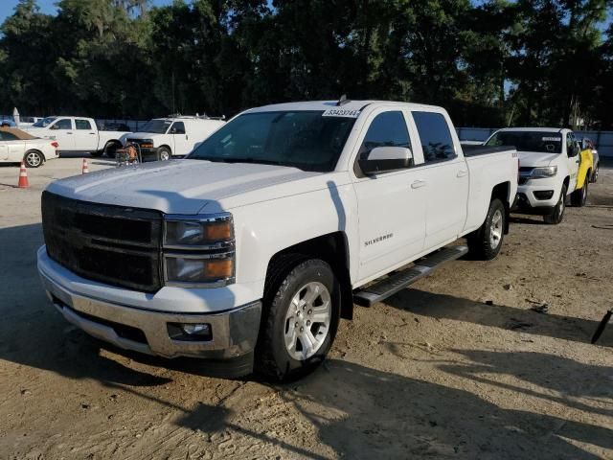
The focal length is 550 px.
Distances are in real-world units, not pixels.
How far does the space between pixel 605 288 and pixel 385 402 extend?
3.72m

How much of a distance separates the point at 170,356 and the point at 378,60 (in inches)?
1348

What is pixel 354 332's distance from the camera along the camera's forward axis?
469cm

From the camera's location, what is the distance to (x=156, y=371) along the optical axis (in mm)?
3949

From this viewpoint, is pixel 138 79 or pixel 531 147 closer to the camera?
pixel 531 147

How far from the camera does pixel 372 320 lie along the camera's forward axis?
4.96 meters

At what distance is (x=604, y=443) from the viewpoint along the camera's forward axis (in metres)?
3.12

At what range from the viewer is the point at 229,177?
3721mm

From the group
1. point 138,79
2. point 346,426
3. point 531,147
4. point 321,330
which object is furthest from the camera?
point 138,79

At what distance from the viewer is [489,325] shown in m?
4.88

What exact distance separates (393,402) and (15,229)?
7126 mm

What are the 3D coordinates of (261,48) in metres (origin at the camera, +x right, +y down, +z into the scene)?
(-3.01, -12.28, 36.94)

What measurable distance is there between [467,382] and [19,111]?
80.8 m

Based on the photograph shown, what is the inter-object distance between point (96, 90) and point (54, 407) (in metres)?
56.6

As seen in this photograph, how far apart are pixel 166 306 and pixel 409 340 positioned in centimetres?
224

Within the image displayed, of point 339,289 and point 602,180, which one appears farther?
point 602,180

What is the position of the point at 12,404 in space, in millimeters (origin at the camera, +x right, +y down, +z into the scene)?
(-1860, 1108, 3461)

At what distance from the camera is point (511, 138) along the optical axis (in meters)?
10.8

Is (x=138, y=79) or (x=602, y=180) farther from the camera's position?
(x=138, y=79)

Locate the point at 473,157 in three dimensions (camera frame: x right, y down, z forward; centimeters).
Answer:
(187, -81, 611)

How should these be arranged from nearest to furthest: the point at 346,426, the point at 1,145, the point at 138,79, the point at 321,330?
1. the point at 346,426
2. the point at 321,330
3. the point at 1,145
4. the point at 138,79

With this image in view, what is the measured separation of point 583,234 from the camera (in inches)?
352

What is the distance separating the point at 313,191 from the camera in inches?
146
